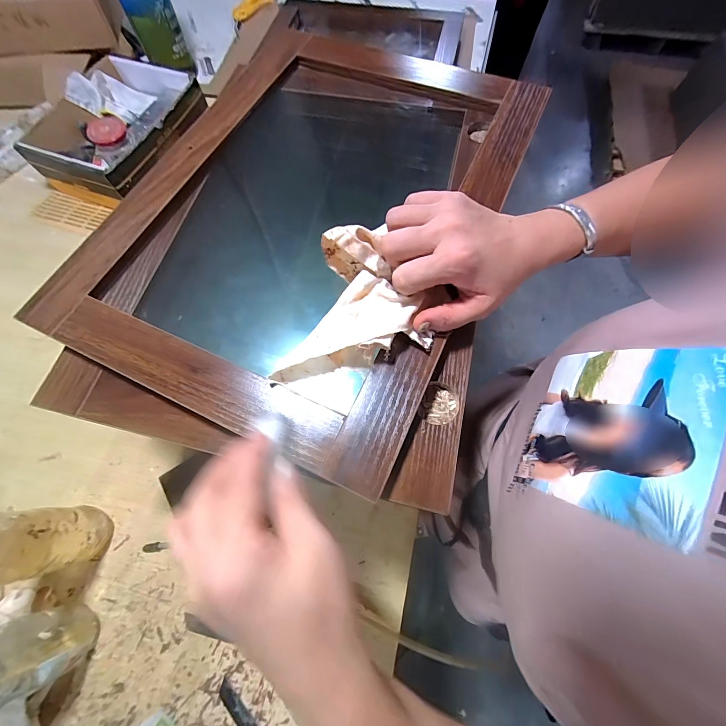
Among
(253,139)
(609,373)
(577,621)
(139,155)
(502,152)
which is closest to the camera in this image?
(577,621)

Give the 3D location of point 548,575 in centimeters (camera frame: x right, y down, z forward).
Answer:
(11.2, 12.9, 19.9)

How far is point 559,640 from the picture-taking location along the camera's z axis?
18.2 centimetres

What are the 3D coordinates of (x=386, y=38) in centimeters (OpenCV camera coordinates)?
(6.6, -89.6, 90.7)

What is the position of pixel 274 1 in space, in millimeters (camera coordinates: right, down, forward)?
(-297, -1210, 1101)

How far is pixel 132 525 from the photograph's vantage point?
1.516 ft

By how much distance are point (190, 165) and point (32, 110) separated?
2.772ft

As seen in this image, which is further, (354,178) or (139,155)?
(139,155)

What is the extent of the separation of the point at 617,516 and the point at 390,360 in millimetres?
165

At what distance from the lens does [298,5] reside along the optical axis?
95.5 centimetres

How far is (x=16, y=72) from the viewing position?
763mm

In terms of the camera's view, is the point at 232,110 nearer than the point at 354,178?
Yes

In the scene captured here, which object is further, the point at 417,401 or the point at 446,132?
the point at 446,132

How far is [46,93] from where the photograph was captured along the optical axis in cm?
80.2

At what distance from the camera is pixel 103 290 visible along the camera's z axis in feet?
0.99

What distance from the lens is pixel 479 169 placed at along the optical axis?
32.5 cm

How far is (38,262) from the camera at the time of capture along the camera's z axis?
0.66m

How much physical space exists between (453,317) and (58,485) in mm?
617

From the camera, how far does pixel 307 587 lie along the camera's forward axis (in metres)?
0.15

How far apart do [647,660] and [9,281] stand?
101.5 centimetres

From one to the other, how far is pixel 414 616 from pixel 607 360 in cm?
132.9

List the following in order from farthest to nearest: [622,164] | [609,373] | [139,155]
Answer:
1. [622,164]
2. [139,155]
3. [609,373]

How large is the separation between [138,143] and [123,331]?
0.57 meters
